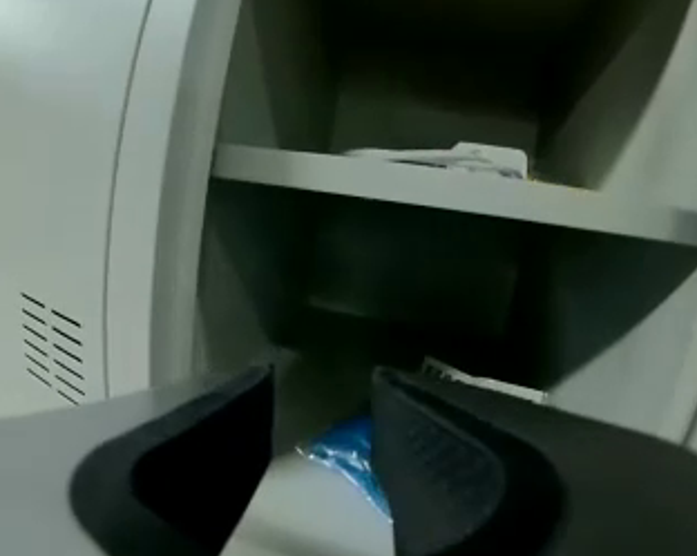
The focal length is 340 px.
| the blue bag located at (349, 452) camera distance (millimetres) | 235 |
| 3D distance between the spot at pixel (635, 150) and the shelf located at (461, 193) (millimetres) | 196 |
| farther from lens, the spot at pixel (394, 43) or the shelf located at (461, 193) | spot at pixel (394, 43) |
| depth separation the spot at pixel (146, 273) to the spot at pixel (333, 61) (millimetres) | 291 |
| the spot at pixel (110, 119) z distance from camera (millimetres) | 129 |
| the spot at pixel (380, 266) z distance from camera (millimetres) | 537 |
